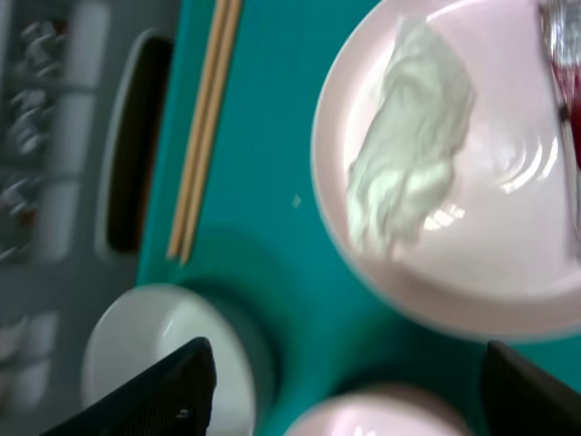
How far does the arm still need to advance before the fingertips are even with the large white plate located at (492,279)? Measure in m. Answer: 0.100 m
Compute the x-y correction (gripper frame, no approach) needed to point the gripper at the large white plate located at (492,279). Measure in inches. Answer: 3.0 in right, then 1.7 in down
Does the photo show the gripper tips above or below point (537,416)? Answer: above
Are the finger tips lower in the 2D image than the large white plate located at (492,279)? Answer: yes
